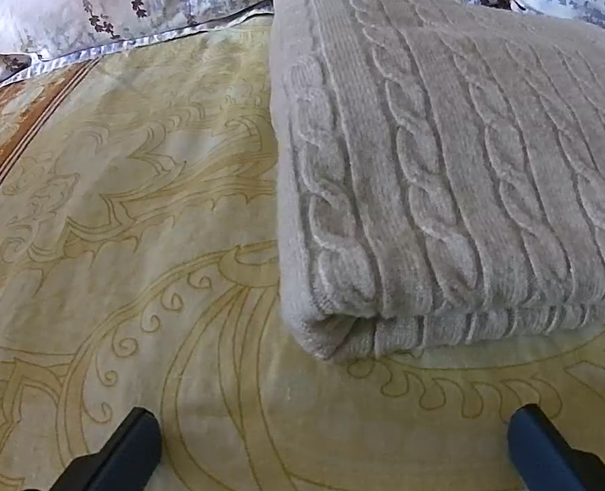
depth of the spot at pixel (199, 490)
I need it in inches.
Approximately 3.7 inches.
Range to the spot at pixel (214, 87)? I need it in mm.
Depth: 237 millimeters.
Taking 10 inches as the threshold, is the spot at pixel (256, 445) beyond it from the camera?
no
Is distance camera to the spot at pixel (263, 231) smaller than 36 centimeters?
yes
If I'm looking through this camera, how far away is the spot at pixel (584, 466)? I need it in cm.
The camera is 6.6 centimeters from the spot at pixel (584, 466).
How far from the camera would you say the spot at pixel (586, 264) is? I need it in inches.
The camera is 3.9 inches from the spot at pixel (586, 264).
